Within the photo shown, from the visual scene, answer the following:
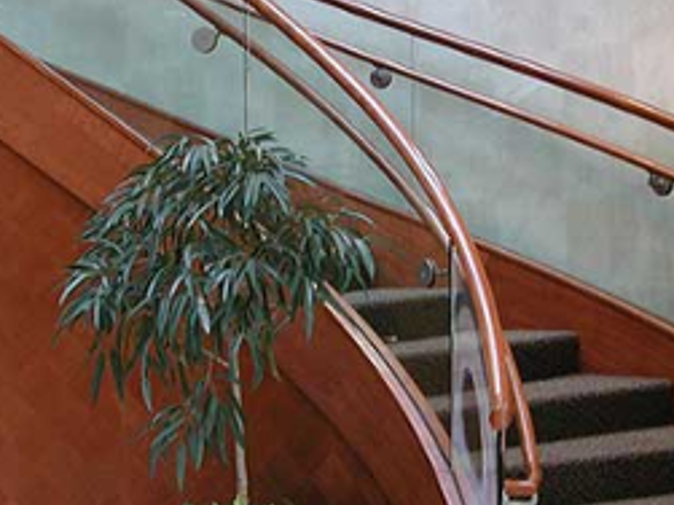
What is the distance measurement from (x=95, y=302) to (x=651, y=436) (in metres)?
2.13

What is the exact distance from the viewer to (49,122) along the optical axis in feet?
22.8

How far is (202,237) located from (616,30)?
2.53 m

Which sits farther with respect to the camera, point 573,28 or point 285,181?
point 573,28

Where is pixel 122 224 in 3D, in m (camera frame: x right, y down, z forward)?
(-0.70, -0.09, 6.27)

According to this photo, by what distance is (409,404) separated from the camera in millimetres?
6249

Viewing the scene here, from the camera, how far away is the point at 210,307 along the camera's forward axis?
6076mm

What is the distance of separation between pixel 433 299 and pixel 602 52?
221 cm

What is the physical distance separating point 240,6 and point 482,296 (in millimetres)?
1688

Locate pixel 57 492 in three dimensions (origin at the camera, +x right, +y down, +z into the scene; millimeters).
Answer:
(-1041, 896, 7158)

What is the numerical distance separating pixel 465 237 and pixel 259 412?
145 cm

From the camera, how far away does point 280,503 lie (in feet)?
22.9

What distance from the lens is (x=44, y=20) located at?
22.8 feet

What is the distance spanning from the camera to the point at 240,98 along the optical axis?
6806mm

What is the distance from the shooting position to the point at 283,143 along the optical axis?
22.1 feet

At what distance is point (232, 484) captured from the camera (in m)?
7.09

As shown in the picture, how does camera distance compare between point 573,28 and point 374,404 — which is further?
point 573,28

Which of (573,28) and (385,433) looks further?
(573,28)

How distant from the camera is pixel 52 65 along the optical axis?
274 inches

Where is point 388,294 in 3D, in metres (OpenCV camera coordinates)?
(0.17, 0.14, 6.36)

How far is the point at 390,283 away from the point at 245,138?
26.7 inches
